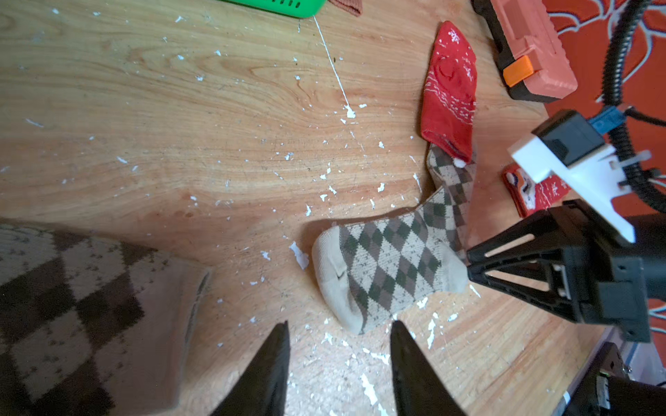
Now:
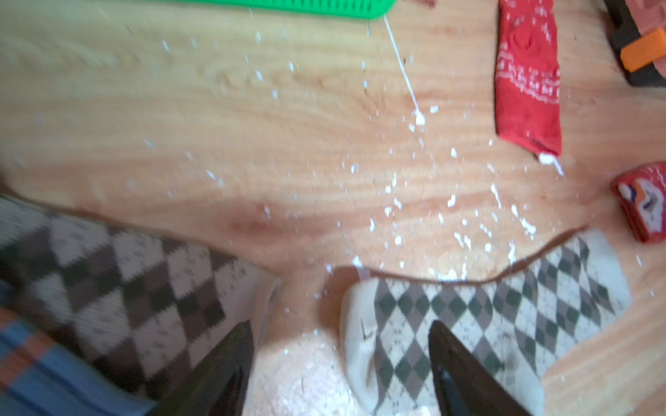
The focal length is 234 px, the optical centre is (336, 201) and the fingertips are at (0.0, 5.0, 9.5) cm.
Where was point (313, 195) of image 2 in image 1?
[246, 183]
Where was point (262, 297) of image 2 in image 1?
[190, 289]
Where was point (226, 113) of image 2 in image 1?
[141, 95]
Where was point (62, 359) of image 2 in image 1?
out of view
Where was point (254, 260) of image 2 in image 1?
[180, 251]
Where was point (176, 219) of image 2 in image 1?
[74, 211]
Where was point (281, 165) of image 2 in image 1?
[209, 152]
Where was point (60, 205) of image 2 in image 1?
out of view
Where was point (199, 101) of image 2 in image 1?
[105, 78]
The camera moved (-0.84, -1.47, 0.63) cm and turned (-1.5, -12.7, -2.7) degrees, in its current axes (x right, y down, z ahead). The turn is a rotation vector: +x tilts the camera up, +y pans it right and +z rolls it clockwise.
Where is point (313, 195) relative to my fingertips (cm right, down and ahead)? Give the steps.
Same point in image 1: (246, 183)
Lens distortion: small
Without the rotation = (246, 183) rotated by (1.5, 12.7, 2.7) degrees = (303, 175)
Parallax in y = 175 − 195 = -20 px
Pixels from centre = 175 − 201 = -26 px
Depth = (focal length × move down − pixels from centre × move ahead) / parallax = (234 × (-1.47) − (-26) × 0.63) / (-20) = (-343.98 − (-16.38)) / (-20) = -327.6 / (-20) = 16.4 cm
Right of the camera = (x − centre x) × depth / focal length = (313 − 336) × 16.4 / 234 = -1.6 cm
Down from the camera = (y − centre y) × depth / focal length = (195 − 201) × 16.4 / 234 = -0.4 cm
Offset = (right, down, depth) − fingertips = (-1.6, -0.4, 16.4) − (0.0, 5.0, 9.5) = (-1.6, -5.4, 6.9) cm
Between the fingers? no
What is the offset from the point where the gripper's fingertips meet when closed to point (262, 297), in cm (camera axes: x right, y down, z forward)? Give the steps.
Same point in image 1: (190, 289)
Lens distortion: small
Without the rotation = (190, 289) rotated by (1.5, 12.7, 2.7) degrees = (252, 268)
Parallax in y = 268 − 297 = -29 px
Pixels from centre = 268 − 201 = 67 px
Depth = (focal length × move down − pixels from centre × move ahead) / parallax = (234 × (-1.47) − 67 × 0.63) / (-29) = (-343.98 − 42.21) / (-29) = -386.19 / (-29) = 13.3 cm
Right of the camera ≈ -4.2 cm
Down from the camera ≈ 5.1 cm
Offset = (right, down, depth) − fingertips = (-4.2, 5.1, 13.3) − (0.0, 5.0, 9.5) = (-4.2, 0.1, 3.8) cm
Between the fingers? no
